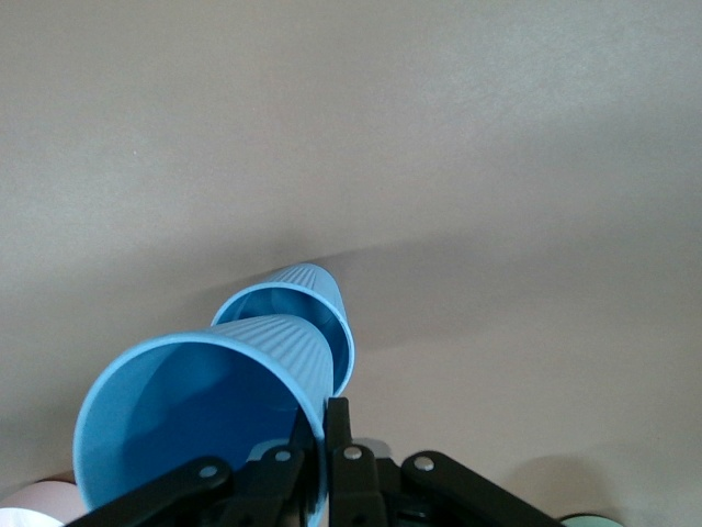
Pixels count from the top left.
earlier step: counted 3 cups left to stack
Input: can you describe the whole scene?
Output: a black gripper with visible screws reaches in from the bottom and grips the rim of a blue cup, with a second blue cup right behind it. the surface is a plain greyish beige with soft shadows. a pale pinkish rounded object peeks in at the bottom left, and a bit of something pale green shows at the bottom right.
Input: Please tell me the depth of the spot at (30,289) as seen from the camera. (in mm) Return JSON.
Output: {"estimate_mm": 350}
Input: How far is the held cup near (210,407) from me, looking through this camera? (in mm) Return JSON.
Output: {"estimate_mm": 199}
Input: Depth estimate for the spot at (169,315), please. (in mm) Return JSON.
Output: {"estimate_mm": 350}
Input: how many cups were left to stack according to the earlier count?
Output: there were 3 cups left to stack.
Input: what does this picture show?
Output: a black gripper is holding a blue ribbed cup, with another blue cup just behind it on a plain pale surface.
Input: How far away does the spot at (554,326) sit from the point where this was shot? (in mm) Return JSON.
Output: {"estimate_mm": 338}
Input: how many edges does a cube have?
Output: twelve edges
